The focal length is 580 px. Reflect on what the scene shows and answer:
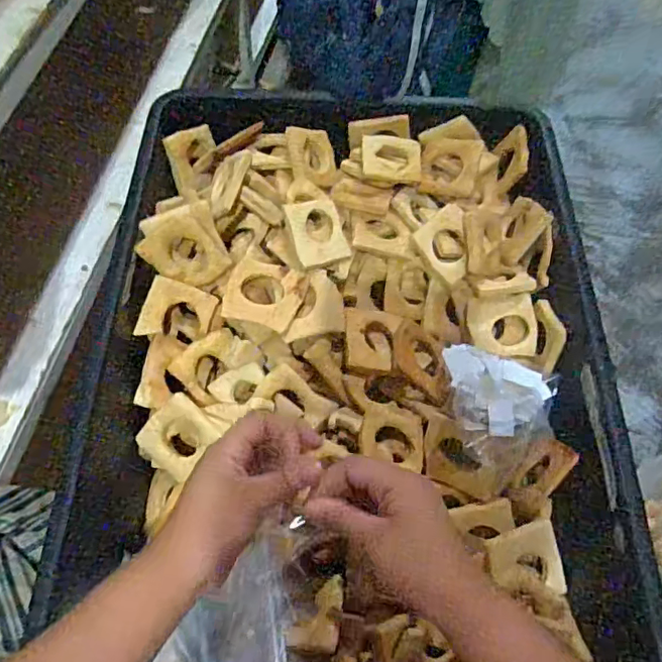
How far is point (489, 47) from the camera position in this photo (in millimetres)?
908

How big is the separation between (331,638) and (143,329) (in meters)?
0.278

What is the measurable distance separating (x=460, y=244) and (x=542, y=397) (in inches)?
6.19

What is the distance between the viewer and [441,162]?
0.552 metres

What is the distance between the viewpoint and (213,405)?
48.2 cm

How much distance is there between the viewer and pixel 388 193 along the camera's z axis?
1.795ft

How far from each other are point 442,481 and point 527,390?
0.329 feet

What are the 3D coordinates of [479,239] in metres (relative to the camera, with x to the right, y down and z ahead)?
(0.130, -0.080, 0.505)

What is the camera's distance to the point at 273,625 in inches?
16.43

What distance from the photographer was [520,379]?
0.460 m

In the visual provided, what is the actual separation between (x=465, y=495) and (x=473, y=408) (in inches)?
2.88

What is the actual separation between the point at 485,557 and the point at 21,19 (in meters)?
0.599

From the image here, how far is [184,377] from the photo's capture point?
0.484 m

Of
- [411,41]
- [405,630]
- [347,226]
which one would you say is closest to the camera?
[405,630]

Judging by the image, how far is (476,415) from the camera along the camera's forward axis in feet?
1.480

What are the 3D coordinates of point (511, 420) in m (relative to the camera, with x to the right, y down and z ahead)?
(0.140, 0.069, 0.451)

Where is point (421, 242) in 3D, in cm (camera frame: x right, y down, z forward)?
(8.1, -7.9, 52.0)

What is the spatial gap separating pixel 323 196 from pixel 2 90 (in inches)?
11.14

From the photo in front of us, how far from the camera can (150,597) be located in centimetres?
31.1

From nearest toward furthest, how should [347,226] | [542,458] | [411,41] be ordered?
1. [542,458]
2. [347,226]
3. [411,41]

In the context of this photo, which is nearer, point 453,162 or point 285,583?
point 285,583

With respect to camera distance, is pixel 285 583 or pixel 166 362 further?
pixel 166 362

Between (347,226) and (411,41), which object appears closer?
(347,226)
